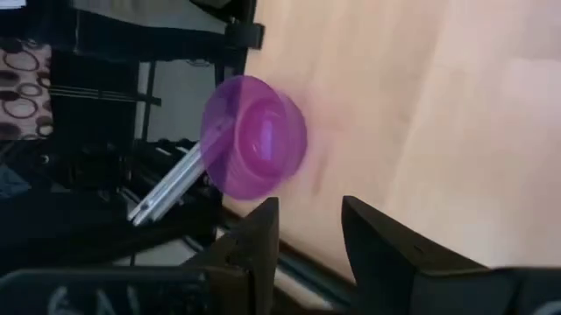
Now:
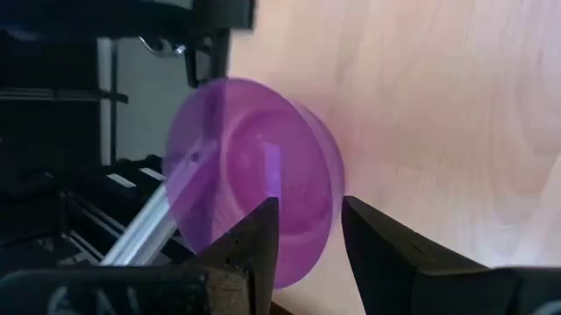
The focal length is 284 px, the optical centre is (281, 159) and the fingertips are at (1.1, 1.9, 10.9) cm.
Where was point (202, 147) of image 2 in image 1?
[223, 122]
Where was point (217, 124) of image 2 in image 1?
[235, 107]
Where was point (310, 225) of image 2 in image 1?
[285, 171]
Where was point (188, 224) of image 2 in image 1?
[212, 167]
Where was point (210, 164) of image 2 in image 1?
[228, 133]
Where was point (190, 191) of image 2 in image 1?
[214, 148]
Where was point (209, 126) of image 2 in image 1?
[229, 108]
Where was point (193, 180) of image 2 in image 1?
[216, 142]
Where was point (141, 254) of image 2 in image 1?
[172, 192]
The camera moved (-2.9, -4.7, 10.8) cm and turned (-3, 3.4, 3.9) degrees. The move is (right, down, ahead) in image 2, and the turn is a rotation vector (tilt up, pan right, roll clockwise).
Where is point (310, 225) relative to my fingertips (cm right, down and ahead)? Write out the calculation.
In image 1: (285, 171)
Lens distortion: small
Corrected for the turn = (285, 171) rotated by (3, -3.4, -3.9) degrees = (268, 156)
Parallax in y = 156 − 225 = -69 px
Pixels from centre = 156 − 159 = -3 px
Depth = (focal length × move down − pixels from centre × move ahead) / parallax = (284 × (-4.7) − (-3) × 10.8) / (-69) = (-1334.8 − (-32.4)) / (-69) = -1302.4 / (-69) = 18.9 cm
Right of the camera = (x − centre x) × depth / focal length = (310 − 281) × 18.9 / 284 = 1.9 cm
Down from the camera = (y − centre y) × depth / focal length = (225 − 159) × 18.9 / 284 = 4.4 cm
From the fingertips = (right, down, depth) − fingertips = (1.9, 4.4, 18.9) − (1.1, 1.9, 10.9) = (0.8, 2.5, 8.0) cm
Between the fingers? no
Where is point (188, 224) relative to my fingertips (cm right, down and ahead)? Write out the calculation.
In image 1: (212, 167)
Lens distortion: small
Corrected for the turn = (212, 167) rotated by (3, -3.4, -3.9) degrees = (194, 157)
Parallax in y = 157 − 224 = -67 px
Pixels from centre = 157 − 159 = -2 px
Depth = (focal length × move down − pixels from centre × move ahead) / parallax = (284 × (-4.7) − (-2) × 10.8) / (-67) = (-1334.8 − (-21.6)) / (-67) = -1313.2 / (-67) = 19.6 cm
Right of the camera = (x − centre x) × depth / focal length = (188 − 281) × 19.6 / 284 = -6.4 cm
Down from the camera = (y − centre y) × depth / focal length = (224 − 159) × 19.6 / 284 = 4.5 cm
From the fingertips = (right, down, depth) − fingertips = (-6.4, 4.5, 19.6) − (1.1, 1.9, 10.9) = (-7.5, 2.6, 8.7) cm
Between the fingers? no
